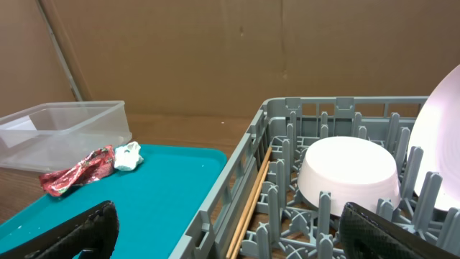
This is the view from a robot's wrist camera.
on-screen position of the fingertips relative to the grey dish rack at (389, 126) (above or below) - below
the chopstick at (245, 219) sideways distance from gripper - 2 centimeters to the right
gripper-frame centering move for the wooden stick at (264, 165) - 6 centimeters to the right; 15 centimeters down
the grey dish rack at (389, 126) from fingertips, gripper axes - 28 centimeters to the right; 10 centimeters down; 31 centimeters forward
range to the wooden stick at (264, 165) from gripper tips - 31 centimeters
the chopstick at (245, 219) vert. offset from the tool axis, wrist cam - 15 centimeters down
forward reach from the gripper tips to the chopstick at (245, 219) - 15 centimeters
